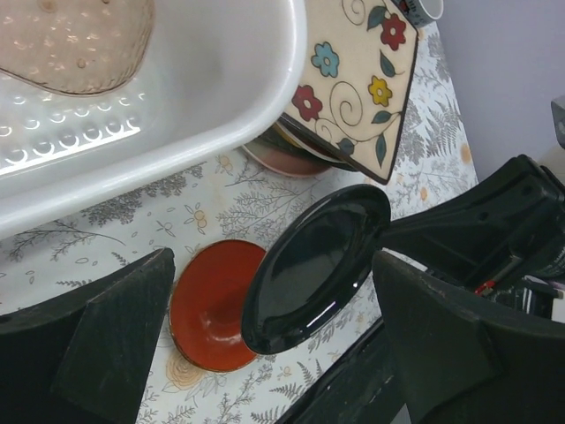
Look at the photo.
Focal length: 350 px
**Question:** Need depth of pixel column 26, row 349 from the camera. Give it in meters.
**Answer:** It's about 0.061 m away.

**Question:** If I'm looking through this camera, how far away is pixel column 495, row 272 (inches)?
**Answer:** Pixel column 495, row 272 sits about 10.4 in away.

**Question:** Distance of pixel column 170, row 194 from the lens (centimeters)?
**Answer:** It's roughly 30.9 cm from the lens.

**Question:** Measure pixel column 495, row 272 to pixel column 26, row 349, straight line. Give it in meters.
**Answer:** Close to 0.297 m.

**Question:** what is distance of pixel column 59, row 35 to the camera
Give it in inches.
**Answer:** Estimated at 10.3 in.

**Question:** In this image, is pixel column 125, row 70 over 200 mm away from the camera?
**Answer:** Yep

